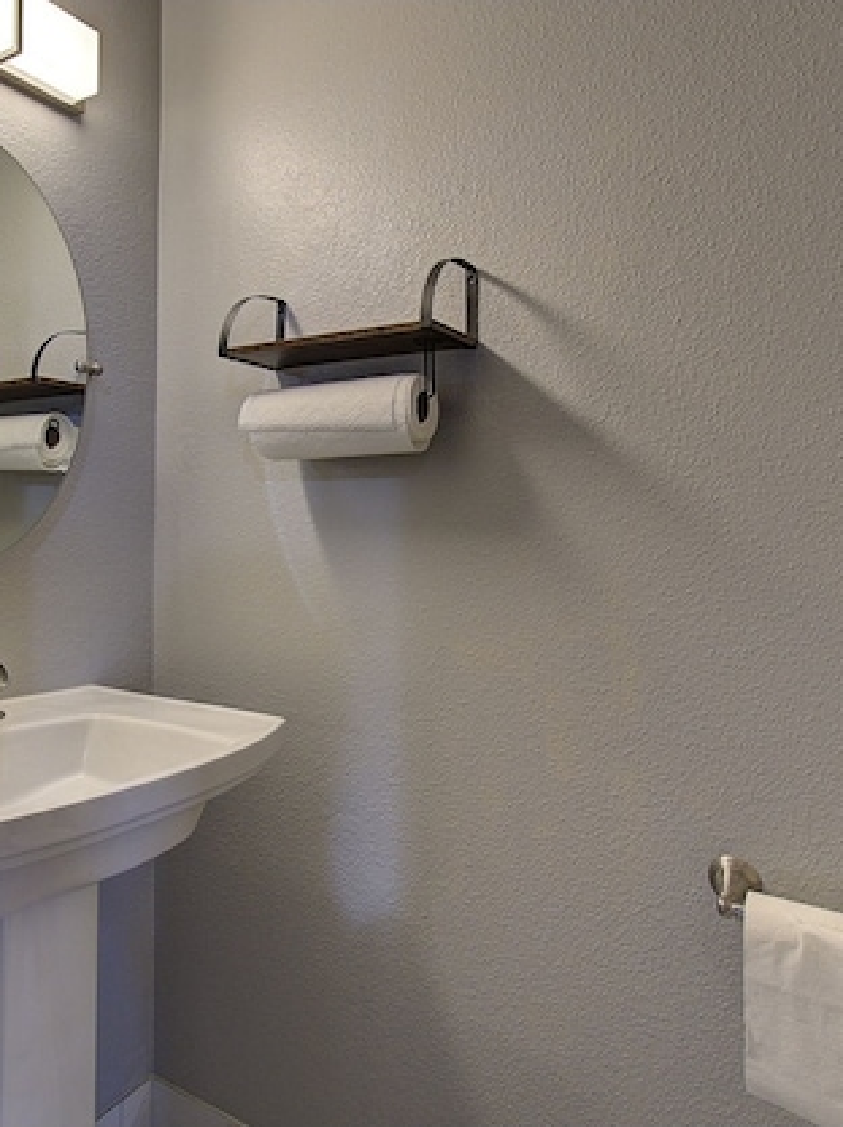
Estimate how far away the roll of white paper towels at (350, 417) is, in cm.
116.3
